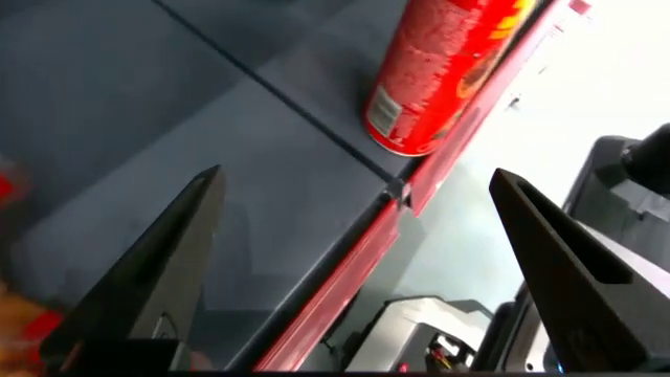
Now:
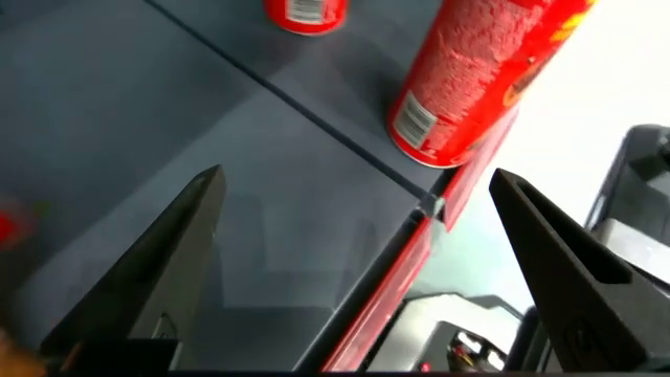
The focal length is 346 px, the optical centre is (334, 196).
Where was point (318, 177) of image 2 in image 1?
[295, 158]
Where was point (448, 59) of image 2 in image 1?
[409, 53]
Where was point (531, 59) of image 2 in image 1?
[476, 54]
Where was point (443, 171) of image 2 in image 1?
[411, 159]
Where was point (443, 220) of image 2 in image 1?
[410, 204]
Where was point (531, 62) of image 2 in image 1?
[476, 57]
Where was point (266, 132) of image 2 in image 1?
[249, 116]
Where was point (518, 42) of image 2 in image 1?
[463, 39]
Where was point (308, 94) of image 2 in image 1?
[290, 85]
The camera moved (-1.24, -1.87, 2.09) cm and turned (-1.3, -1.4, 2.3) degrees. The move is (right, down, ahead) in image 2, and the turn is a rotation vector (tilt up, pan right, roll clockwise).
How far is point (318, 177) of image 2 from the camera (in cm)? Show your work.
In image 1: (295, 158)
Lens distortion: small
Corrected for the turn = (295, 158) rotated by (1.3, 1.4, -2.3) degrees = (302, 152)
Shift in y = 152 - 177 = -25 px
Pixels from centre = 152 - 196 = -44 px
Depth = (focal length * move down - pixels from centre * move ahead) / shift = (346 * (-1.87) - (-44) * 2.09) / (-25) = (-647.02 - (-91.96)) / (-25) = -555.06 / (-25) = 22.2 cm
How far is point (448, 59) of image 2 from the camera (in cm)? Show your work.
In image 1: (409, 53)
Lens distortion: small
Corrected for the turn = (409, 53) rotated by (1.3, 1.4, -2.3) degrees = (413, 40)
Shift in x = 413 - 448 = -35 px
Pixels from centre = 413 - 334 = 79 px
Depth = (focal length * move right - pixels from centre * move ahead) / shift = (346 * (-1.24) - 79 * 2.09) / (-35) = (-429.04 - 165.11) / (-35) = -594.15 / (-35) = 17.0 cm
